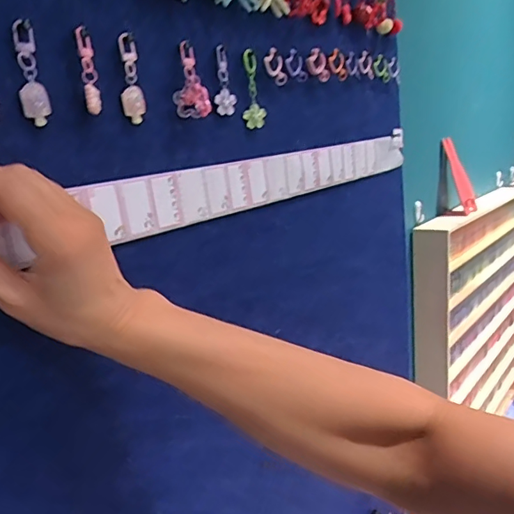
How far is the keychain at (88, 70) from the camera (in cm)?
36.3
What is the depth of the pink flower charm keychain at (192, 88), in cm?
43.2
